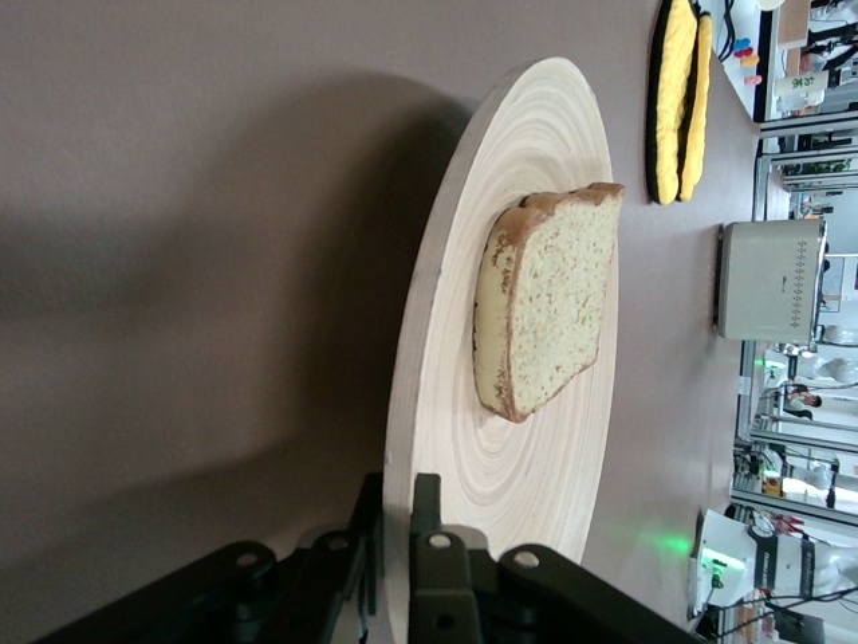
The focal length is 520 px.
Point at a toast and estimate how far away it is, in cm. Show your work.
Pixel: (550, 302)
Opposite edges: (518, 423), (558, 193)
Size in pixels = √((558 − 518)² + (423 − 193)²) = 233 px
Physical size ≈ 10.5 cm
Distance = focal length × physical size ÷ size in pixels = 520 × 10.5 ÷ 233 = 23.4 cm
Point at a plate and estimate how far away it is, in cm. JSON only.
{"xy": [550, 458], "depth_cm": 31.5}
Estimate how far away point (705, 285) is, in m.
0.970
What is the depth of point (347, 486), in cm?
21.9
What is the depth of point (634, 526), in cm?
65.2
